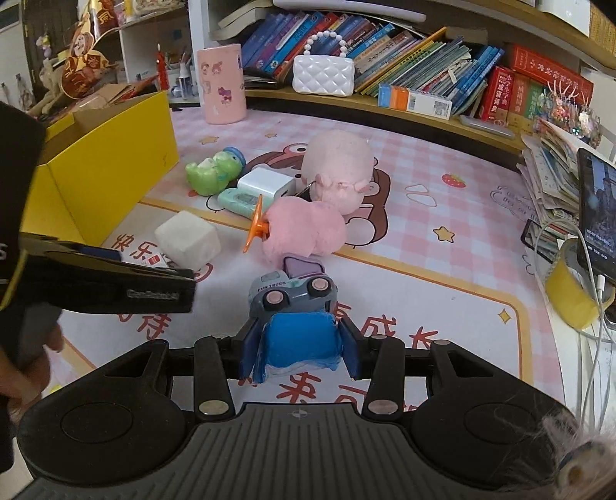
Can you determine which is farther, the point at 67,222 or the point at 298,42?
the point at 298,42

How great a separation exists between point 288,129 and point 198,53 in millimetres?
237

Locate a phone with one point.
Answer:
(597, 216)

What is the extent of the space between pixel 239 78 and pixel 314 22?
21.5cm

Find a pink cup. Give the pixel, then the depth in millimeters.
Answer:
[221, 87], 460 millimeters

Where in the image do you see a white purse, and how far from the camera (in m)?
(323, 75), 0.490 m

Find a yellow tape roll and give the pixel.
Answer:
[573, 292]

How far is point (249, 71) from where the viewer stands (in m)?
0.583

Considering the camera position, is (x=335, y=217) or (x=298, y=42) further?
(x=298, y=42)

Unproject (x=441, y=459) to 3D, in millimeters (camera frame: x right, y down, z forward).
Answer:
(26, 37, 38)

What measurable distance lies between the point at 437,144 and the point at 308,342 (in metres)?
0.521

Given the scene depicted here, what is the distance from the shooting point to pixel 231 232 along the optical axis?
28.2 centimetres

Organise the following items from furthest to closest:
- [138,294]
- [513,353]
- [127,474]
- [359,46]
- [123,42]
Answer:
1. [123,42]
2. [359,46]
3. [513,353]
4. [138,294]
5. [127,474]

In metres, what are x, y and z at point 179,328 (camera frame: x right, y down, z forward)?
(-0.091, 0.056, 0.204)

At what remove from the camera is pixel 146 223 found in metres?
0.296

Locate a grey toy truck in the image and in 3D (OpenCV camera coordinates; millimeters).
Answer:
(292, 289), at (-3, 21, 180)

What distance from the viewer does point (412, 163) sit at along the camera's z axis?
396 mm

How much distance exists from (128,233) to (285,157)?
23.8cm

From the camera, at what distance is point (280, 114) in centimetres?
55.0

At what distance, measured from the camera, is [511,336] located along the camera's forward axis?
0.622ft

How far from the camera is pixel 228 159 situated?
323 millimetres

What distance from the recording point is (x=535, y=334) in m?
0.187
